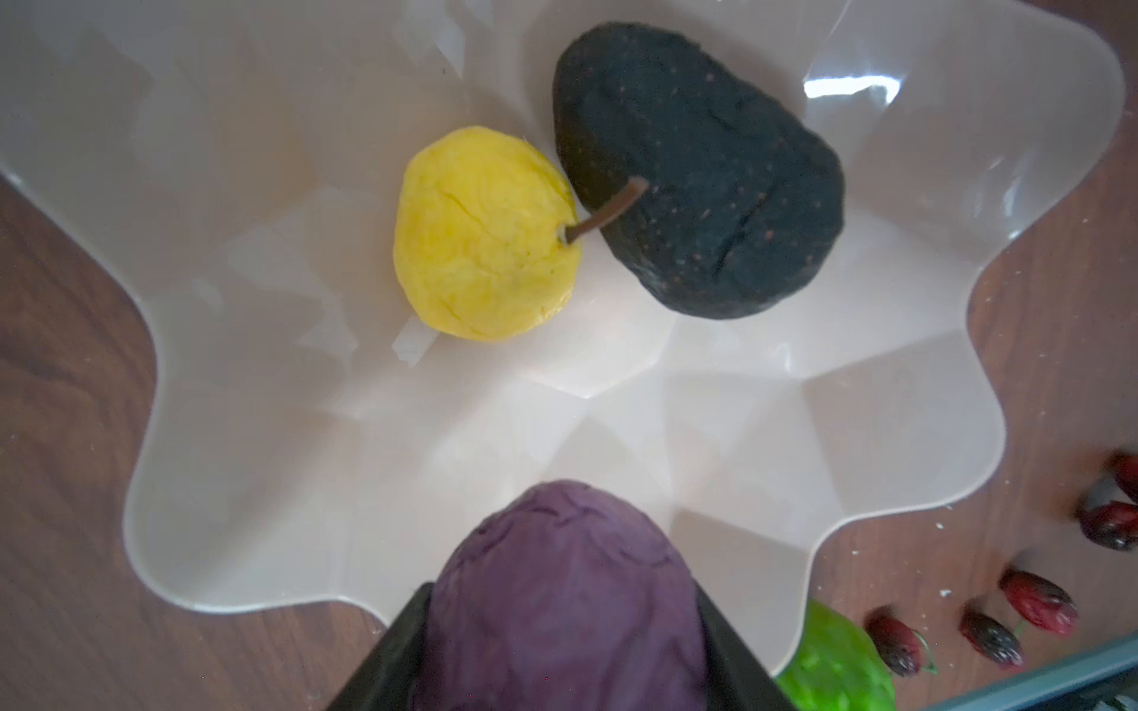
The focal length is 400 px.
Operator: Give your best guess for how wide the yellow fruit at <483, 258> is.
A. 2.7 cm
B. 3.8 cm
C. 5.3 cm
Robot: C. 5.3 cm
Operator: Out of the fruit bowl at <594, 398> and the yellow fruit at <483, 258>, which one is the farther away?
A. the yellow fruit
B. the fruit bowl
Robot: B. the fruit bowl
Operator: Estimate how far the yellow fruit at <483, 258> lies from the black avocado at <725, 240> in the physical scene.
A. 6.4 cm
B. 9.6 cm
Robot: A. 6.4 cm
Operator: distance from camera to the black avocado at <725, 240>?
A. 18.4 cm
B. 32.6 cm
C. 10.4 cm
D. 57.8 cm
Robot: C. 10.4 cm
